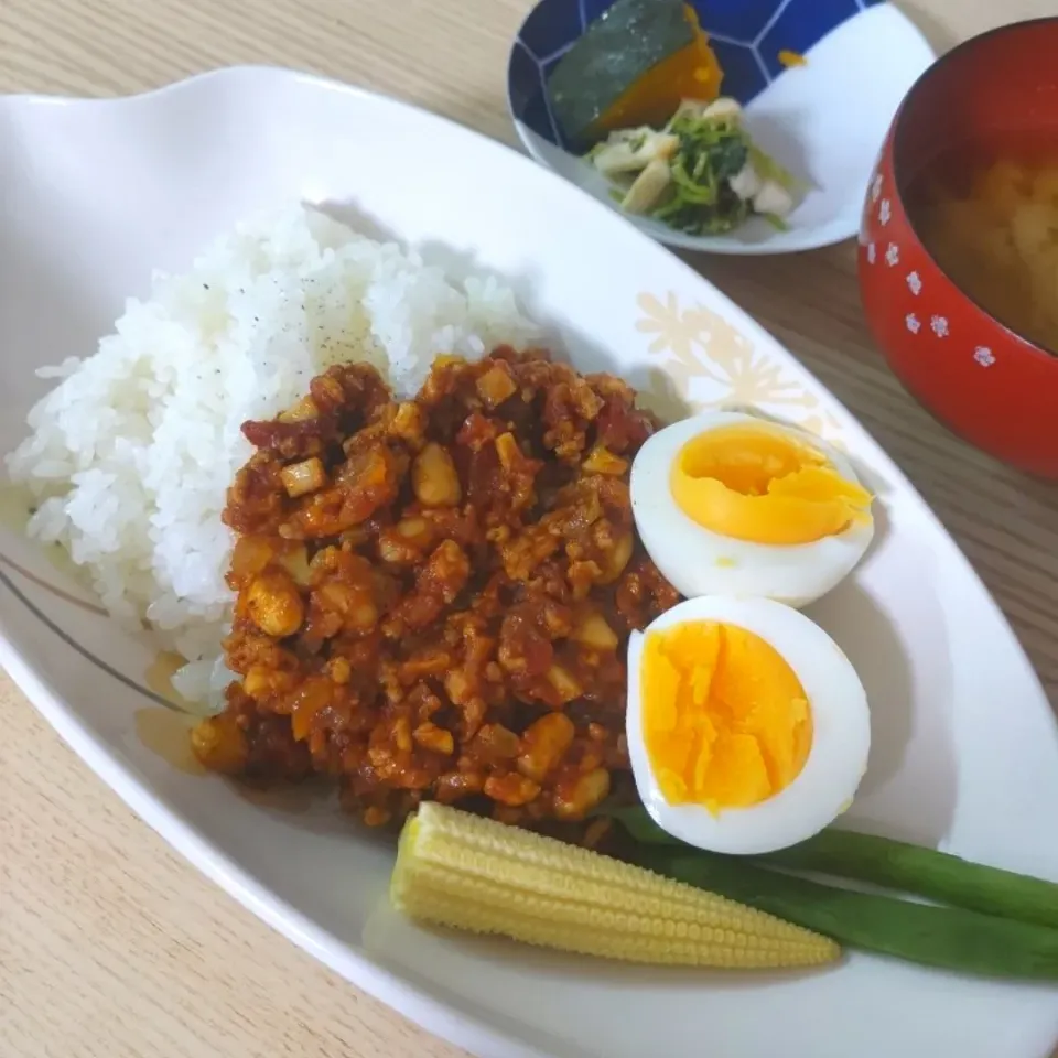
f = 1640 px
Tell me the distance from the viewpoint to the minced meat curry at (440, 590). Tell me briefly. Close to 302 mm.
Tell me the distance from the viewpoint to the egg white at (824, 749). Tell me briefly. Close to 286 mm.
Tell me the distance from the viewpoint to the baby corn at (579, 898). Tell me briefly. Close to 272 mm.
